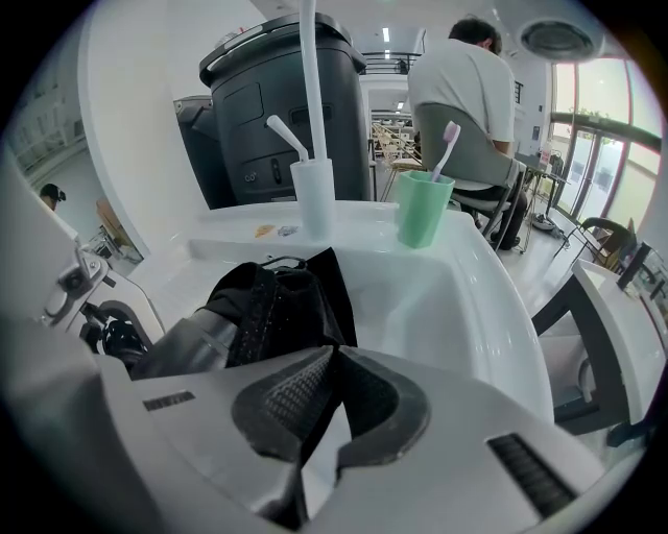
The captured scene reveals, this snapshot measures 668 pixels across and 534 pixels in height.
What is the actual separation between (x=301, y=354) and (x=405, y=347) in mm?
201

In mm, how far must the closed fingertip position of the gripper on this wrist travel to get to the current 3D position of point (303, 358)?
25

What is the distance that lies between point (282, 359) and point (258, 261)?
9.67 inches

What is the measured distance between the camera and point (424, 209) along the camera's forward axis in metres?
0.16

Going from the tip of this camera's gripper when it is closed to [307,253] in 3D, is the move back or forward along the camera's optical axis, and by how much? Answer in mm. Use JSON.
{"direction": "forward", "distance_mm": 139}

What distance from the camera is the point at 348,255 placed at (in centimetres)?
22.8

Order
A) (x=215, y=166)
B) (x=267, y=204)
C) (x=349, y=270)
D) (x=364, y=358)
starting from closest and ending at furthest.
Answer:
1. (x=364, y=358)
2. (x=349, y=270)
3. (x=267, y=204)
4. (x=215, y=166)

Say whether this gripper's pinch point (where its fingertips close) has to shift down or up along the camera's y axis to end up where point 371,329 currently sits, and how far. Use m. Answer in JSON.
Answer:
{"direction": "down", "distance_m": 0.055}

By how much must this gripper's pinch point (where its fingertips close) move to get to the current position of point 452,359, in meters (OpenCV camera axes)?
(0.124, 0.040, 0.019)

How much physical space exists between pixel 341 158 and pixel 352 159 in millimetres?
37

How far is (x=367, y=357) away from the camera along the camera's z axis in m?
0.09

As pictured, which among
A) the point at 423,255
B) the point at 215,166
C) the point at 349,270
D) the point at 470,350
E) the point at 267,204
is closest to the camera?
the point at 470,350

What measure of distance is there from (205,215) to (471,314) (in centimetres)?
62.5

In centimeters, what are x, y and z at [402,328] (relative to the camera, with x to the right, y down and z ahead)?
(11.2, 10.4, 25.1)

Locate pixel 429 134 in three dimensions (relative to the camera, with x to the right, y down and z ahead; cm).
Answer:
(36.4, -53.0, 45.5)

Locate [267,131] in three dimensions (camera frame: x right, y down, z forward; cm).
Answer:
(-21.8, -42.7, 37.8)

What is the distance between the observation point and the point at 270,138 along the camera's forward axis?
0.39 metres

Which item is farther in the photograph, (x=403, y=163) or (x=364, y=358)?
(x=403, y=163)

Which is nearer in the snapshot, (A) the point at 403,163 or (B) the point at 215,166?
(B) the point at 215,166

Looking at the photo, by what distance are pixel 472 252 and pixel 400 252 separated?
105 millimetres

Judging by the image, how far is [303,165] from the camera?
0.17 metres

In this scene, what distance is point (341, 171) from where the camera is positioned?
460mm

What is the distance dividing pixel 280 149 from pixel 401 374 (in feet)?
1.95

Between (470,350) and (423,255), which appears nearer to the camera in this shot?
(470,350)

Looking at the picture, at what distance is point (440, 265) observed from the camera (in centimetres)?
19.0

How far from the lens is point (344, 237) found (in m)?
0.24

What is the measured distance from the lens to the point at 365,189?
0.56 m
